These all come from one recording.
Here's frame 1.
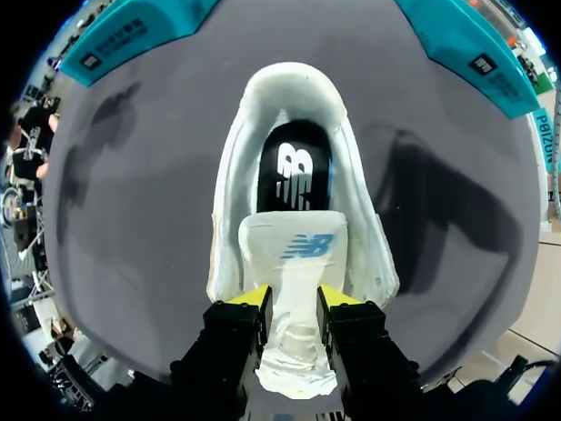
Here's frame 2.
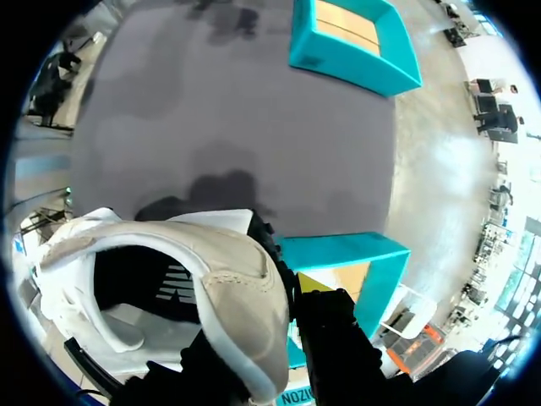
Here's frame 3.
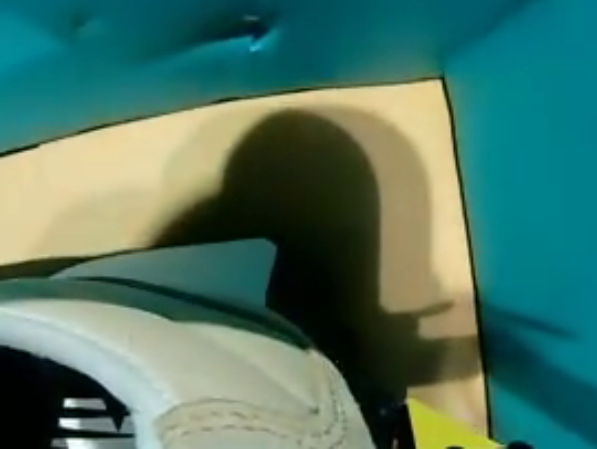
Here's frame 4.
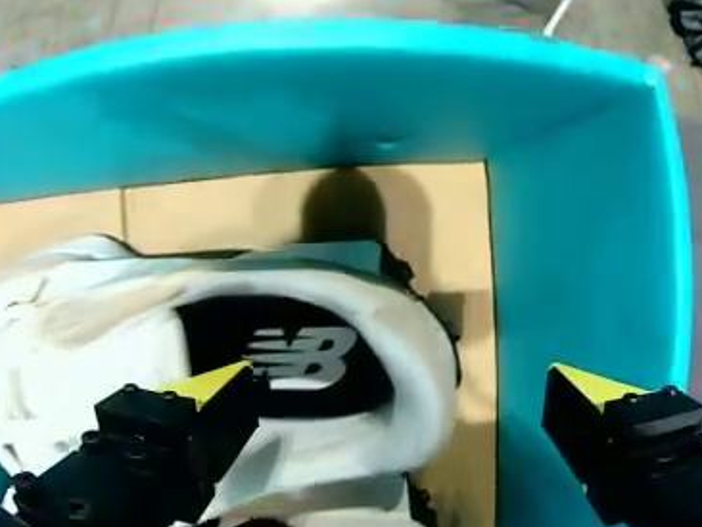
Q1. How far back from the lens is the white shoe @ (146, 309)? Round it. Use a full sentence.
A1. The depth of the white shoe @ (146, 309) is 5 inches.

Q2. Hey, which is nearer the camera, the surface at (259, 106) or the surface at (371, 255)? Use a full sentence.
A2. Depth-wise, of the surface at (259, 106) and the surface at (371, 255), the nearer is the surface at (259, 106).

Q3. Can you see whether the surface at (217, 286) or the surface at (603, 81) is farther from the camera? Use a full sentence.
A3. In this photo, of the surface at (217, 286) and the surface at (603, 81), the more distant one is the surface at (217, 286).

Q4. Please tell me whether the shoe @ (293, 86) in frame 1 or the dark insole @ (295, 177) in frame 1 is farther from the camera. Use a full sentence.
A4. Comparing the shoe @ (293, 86) in frame 1 with the dark insole @ (295, 177) in frame 1, the object at greater depth is the dark insole.

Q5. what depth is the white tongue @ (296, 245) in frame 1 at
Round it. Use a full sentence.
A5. The distance from the camera to the white tongue @ (296, 245) in frame 1 is 4 inches.

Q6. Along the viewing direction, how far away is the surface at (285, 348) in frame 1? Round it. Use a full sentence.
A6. The estimated depth of the surface at (285, 348) in frame 1 from the camera is 4 inches.

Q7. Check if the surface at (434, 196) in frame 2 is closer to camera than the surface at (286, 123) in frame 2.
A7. no

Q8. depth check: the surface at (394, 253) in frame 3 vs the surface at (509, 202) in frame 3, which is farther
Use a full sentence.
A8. Of the surface at (394, 253) in frame 3 and the surface at (509, 202) in frame 3, the one sitting further away is the surface at (394, 253) in frame 3.

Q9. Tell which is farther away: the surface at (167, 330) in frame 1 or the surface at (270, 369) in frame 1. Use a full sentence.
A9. Of the surface at (167, 330) in frame 1 and the surface at (270, 369) in frame 1, the more remote from the camera is the surface at (167, 330) in frame 1.

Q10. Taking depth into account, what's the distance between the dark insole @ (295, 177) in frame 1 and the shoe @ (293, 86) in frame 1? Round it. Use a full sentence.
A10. In the real scene, the dark insole @ (295, 177) in frame 1 and the shoe @ (293, 86) in frame 1 are separated by 3 inches, point to point.

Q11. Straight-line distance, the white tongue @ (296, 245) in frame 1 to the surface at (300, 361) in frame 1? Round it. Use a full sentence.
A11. Between the white tongue @ (296, 245) in frame 1 and the surface at (300, 361) in frame 1, the distance is 4 inches.

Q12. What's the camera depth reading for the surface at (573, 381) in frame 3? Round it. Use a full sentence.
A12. The range from the camera to the surface at (573, 381) in frame 3 is 4 inches.

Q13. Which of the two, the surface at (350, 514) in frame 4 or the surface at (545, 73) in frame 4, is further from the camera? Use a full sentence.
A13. Between the surface at (350, 514) in frame 4 and the surface at (545, 73) in frame 4, the greater distance from the camera belongs to the surface at (350, 514) in frame 4.

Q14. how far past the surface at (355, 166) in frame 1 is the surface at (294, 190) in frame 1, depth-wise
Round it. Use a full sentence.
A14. The surface at (294, 190) in frame 1 is more remote from the camera than the surface at (355, 166) in frame 1 by 2 inches.

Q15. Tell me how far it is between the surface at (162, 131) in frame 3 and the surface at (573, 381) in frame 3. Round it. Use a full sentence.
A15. The distance from the surface at (162, 131) in frame 3 to the surface at (573, 381) in frame 3 is 6 inches.

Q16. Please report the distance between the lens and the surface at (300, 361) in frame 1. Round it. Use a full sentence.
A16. The surface at (300, 361) in frame 1 lies at roughly 4 inches from the camera.

